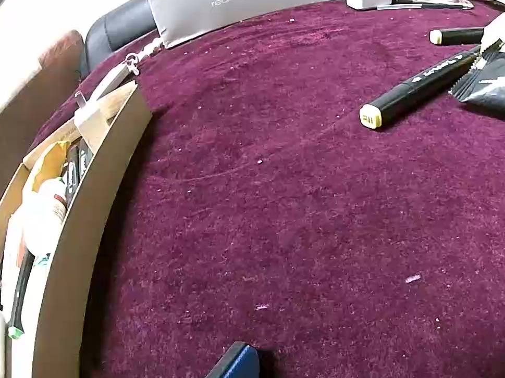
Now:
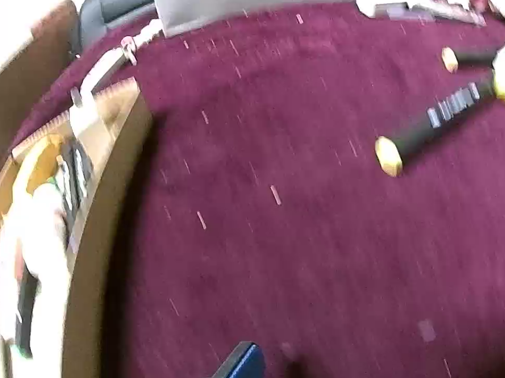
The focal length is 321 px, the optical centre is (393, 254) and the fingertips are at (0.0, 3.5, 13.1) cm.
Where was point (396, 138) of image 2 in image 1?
[377, 101]
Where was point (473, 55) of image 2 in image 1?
[461, 33]
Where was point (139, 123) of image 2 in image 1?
[137, 116]
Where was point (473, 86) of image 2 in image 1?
[458, 54]
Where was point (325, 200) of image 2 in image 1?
[308, 163]
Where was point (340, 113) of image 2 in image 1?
[327, 90]
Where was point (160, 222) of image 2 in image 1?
[151, 199]
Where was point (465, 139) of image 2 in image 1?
[452, 100]
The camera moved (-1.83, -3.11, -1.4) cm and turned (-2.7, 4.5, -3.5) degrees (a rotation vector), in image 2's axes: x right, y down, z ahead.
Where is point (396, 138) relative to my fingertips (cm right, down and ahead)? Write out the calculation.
In image 1: (377, 101)
Lens distortion: too large to triangulate
Depth ≈ 18.2 cm
Right of the camera ≈ 0.2 cm
Down from the camera ≈ -6.9 cm
Offset = (right, down, depth) - fingertips = (0.2, -6.9, 18.2) - (0.0, 3.5, 13.1) = (0.2, -10.4, 5.1) cm
Between the fingers? no
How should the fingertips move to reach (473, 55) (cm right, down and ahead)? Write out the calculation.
In image 1: (461, 33)
Lens distortion: too large to triangulate
Depth ≈ 24.8 cm
Right of the camera ≈ 7.4 cm
Down from the camera ≈ -18.4 cm
Offset = (right, down, depth) - fingertips = (7.4, -18.4, 24.8) - (0.0, 3.5, 13.1) = (7.4, -21.9, 11.7) cm
Between the fingers? no
